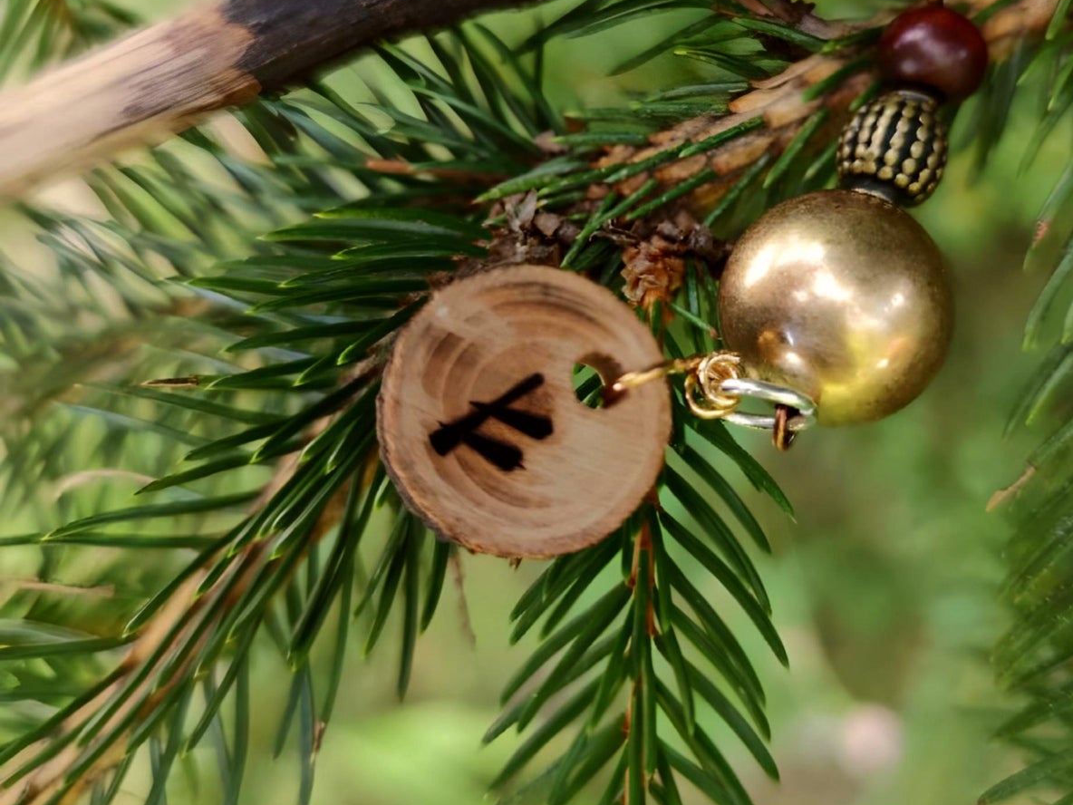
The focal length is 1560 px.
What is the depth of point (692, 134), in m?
0.122
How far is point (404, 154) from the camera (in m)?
0.127
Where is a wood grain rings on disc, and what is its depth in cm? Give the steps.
Location: (521, 412)
Edge pixels: (493, 268), (548, 555)
Apparent size = sqrt((548 - 493)**2 + (555 - 268)**2) = 292 px
Actual size ~ 2.1 cm
Depth = focal length * actual size / apparent size = 1560 * 2.1 / 292 = 11.2 cm
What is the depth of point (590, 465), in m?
0.111
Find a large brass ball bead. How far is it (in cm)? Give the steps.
Location: (838, 304)
Edge pixels: (742, 236), (936, 372)
Apparent size = sqrt((936 - 742)**2 + (372 - 236)**2) = 237 px
Actual size ~ 1.8 cm
Depth = focal length * actual size / apparent size = 1560 * 1.8 / 237 = 11.8 cm
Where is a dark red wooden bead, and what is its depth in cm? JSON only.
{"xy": [932, 52], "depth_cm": 11.9}
